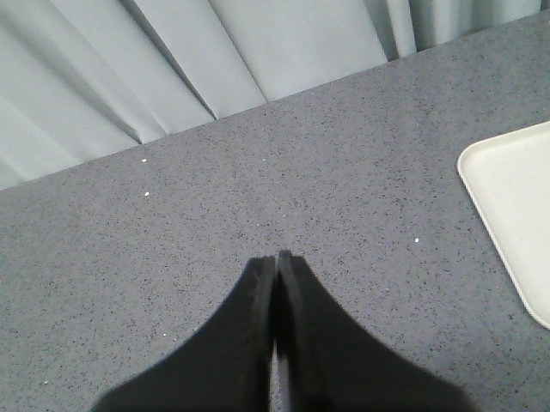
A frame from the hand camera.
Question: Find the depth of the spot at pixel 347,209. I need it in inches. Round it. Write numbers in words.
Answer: Nineteen inches

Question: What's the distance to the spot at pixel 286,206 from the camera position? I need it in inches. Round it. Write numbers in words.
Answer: Twenty-one inches

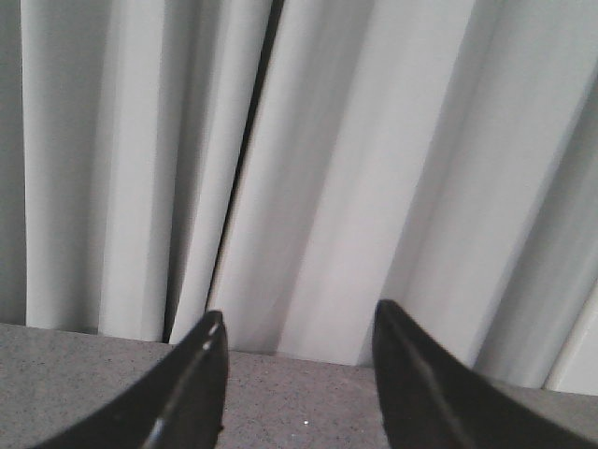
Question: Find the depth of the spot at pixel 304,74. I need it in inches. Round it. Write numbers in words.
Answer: Twenty-one inches

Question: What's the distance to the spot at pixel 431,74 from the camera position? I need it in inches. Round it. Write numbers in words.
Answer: Twenty-one inches

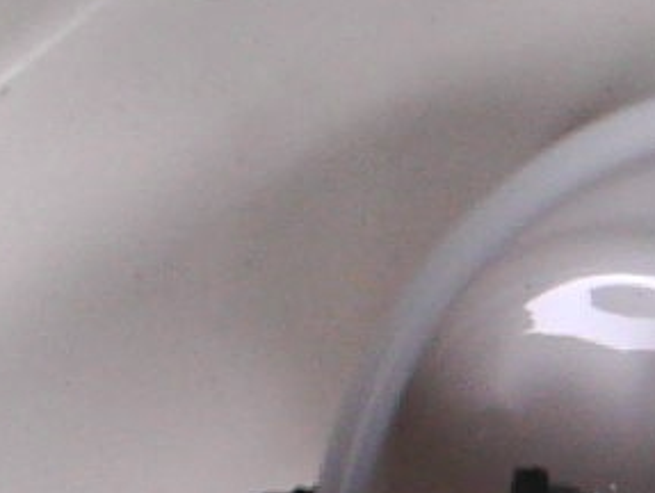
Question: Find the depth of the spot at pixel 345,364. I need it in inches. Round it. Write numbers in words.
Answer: Eight inches

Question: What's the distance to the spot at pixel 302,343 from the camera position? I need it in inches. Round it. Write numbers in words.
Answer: Eight inches

